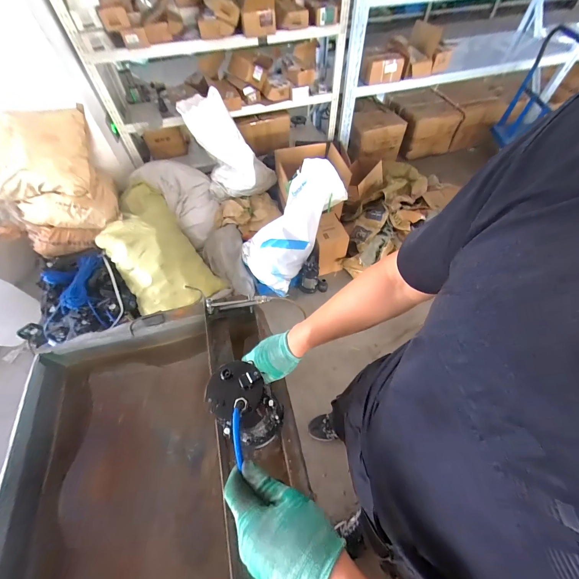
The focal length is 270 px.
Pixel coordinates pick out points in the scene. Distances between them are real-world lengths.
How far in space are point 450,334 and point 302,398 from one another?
1.19 meters

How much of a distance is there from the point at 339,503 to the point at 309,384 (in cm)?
47.8

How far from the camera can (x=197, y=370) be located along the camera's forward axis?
0.77 meters

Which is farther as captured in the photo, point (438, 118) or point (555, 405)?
point (438, 118)

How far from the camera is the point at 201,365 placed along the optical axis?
0.77 meters

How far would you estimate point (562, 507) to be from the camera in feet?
0.53

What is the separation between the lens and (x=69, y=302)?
1.27 meters

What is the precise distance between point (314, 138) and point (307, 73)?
0.70m

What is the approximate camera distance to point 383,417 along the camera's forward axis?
1.096 ft

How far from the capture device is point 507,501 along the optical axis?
195 mm

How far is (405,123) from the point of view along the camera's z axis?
2.07m

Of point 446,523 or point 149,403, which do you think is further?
point 149,403

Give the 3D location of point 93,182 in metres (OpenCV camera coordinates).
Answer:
(-0.990, -0.538, 1.365)

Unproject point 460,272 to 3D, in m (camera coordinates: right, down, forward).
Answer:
(0.161, -0.016, 0.255)

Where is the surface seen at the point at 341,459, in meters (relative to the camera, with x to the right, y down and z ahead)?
(0.225, 0.741, 1.181)

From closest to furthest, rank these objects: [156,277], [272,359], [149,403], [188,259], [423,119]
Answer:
[272,359] → [149,403] → [156,277] → [188,259] → [423,119]

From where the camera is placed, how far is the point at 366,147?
2.08 meters

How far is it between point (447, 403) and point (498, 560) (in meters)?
0.11

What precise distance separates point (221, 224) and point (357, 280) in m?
1.44

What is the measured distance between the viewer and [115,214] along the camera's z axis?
4.782 ft

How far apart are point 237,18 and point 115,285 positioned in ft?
5.07

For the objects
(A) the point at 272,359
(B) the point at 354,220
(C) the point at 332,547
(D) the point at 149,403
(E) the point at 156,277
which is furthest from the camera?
(B) the point at 354,220

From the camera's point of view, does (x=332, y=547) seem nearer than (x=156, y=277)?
Yes
